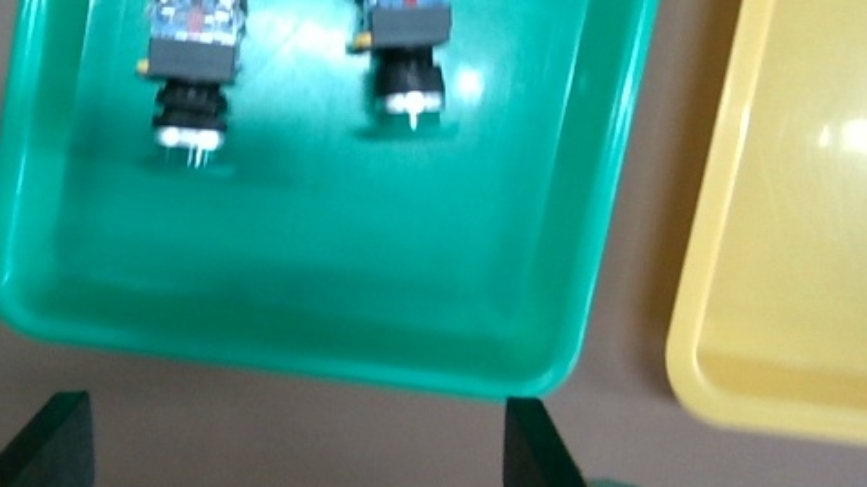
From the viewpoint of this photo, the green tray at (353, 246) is 12.4 in away.
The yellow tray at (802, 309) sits 11.6 in from the gripper's fingertips.
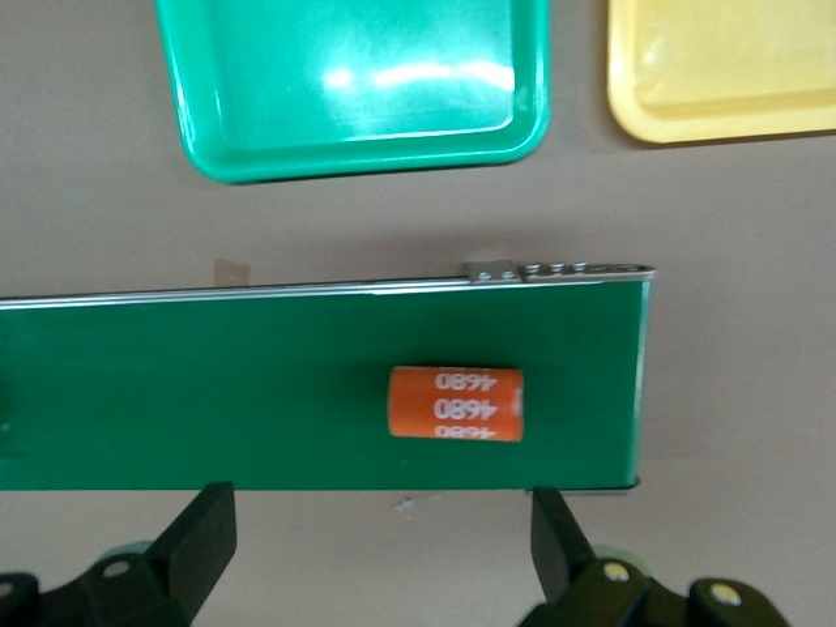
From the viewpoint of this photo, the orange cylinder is 11.9 in away.
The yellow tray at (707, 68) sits 13.5 in from the gripper's fingertips.
